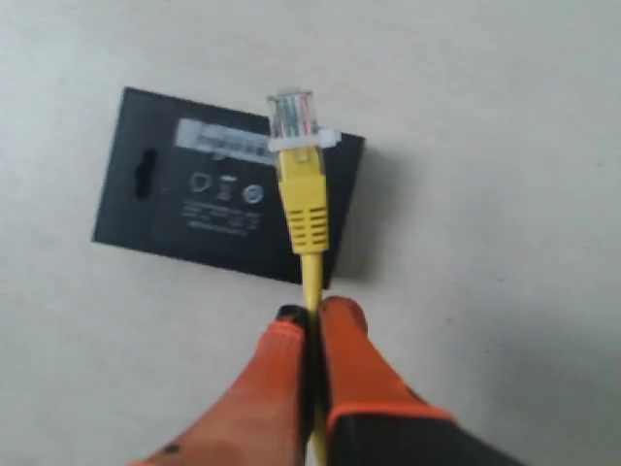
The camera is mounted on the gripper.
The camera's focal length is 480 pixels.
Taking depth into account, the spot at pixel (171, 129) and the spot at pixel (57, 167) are two inches apart.
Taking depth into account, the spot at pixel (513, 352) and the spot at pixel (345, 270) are three inches apart.
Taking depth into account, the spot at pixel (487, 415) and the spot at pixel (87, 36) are eight inches apart.
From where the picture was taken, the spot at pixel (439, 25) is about seven inches away.
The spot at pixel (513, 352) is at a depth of seven inches.
